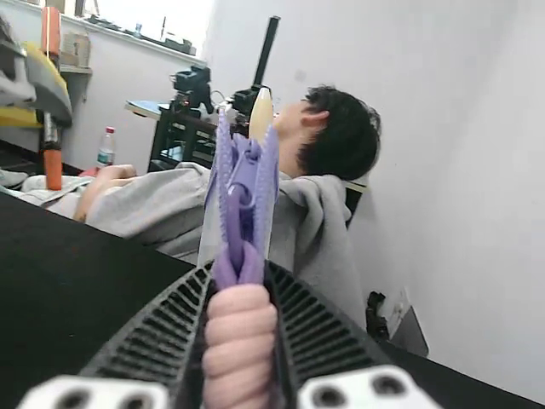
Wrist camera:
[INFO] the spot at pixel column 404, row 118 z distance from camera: 1.7 m
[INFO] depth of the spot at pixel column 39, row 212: 0.6 m
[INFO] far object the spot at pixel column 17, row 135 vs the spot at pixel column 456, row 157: the spot at pixel column 17, row 135
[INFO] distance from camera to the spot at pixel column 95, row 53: 2.0 m
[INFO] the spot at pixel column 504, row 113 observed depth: 1.2 m
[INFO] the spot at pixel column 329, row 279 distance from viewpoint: 0.6 m
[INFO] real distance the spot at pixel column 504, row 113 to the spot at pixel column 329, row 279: 1.0 m
